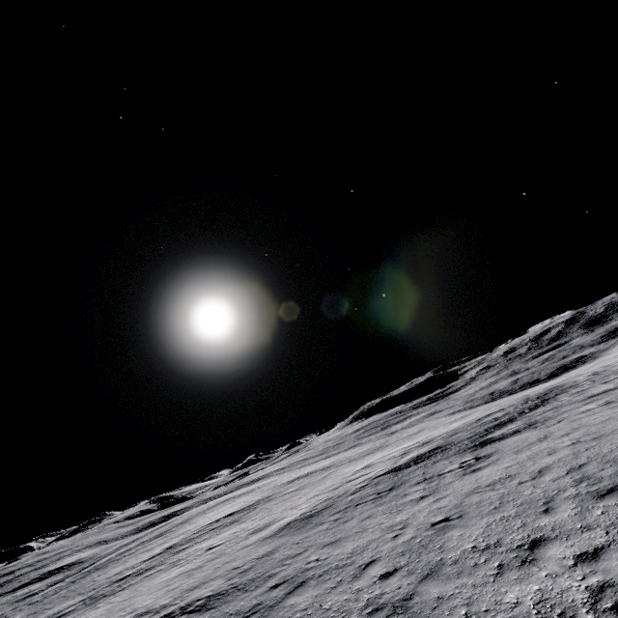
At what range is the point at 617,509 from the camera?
598cm

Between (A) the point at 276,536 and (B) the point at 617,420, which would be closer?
(B) the point at 617,420

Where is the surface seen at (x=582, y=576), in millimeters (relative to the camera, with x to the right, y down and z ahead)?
(4250, 4160, 4797)

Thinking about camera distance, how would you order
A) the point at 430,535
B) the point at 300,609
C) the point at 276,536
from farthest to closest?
1. the point at 276,536
2. the point at 430,535
3. the point at 300,609

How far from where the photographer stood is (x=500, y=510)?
7.90 meters

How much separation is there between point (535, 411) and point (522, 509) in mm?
12972

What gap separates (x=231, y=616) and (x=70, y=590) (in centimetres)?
3451

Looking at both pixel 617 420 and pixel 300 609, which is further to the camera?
pixel 617 420

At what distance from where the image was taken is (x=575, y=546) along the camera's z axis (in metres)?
5.51

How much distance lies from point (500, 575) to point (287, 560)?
8095 mm

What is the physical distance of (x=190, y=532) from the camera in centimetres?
3062

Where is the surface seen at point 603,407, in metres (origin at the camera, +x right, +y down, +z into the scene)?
(12.14, 4.07, 12.72)

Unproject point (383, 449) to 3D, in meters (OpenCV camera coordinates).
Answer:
(7.31, 13.73, 30.20)

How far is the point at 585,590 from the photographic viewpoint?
4543mm

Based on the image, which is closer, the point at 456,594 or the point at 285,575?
the point at 456,594

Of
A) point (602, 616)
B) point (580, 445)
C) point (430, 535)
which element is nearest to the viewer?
point (602, 616)

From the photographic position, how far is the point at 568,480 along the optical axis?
26.0 feet

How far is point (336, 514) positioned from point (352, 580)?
7213 millimetres

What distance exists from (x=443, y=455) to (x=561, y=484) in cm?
955

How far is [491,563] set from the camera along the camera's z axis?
605 cm

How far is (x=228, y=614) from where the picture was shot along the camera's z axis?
8.89 meters

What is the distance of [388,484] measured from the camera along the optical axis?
51.5ft

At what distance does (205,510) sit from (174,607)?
42.7 m
